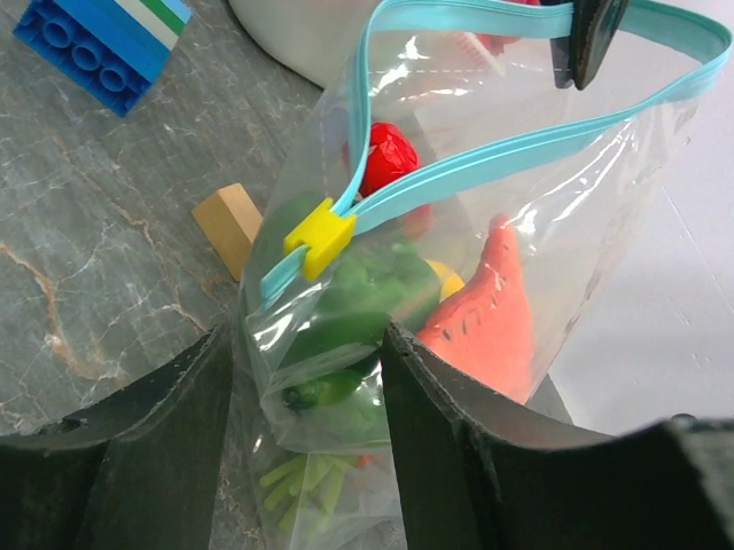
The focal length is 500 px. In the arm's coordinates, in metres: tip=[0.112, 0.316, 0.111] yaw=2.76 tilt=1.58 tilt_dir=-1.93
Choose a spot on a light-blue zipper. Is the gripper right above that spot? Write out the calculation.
Light-blue zipper: pixel (663, 23)
Going straight down, the gripper lands at: (306, 332)
Gap right in the picture ≈ 0.066 m
Gap up in the picture ≈ 0.120 m
Picture right, in the arm's axes = (cos(yaw), sin(yaw)) = (cos(2.76), sin(2.76)) = (-0.928, 0.372)
Picture up, in the arm's axes = (-sin(yaw), cos(yaw)) = (-0.372, -0.928)
Move = gap right × picture right + gap up × picture up = 0.066 × (-0.928, 0.372) + 0.120 × (-0.372, -0.928) = (-0.106, -0.087) m
Goal = tip + move = (0.112, 0.316) + (-0.106, -0.087) = (0.006, 0.229) m
Length of the move = √((-0.106)² + (-0.087)²) = 0.137 m
Lined up (within 0.02 m)? 0.137 ≥ 0.02, so no
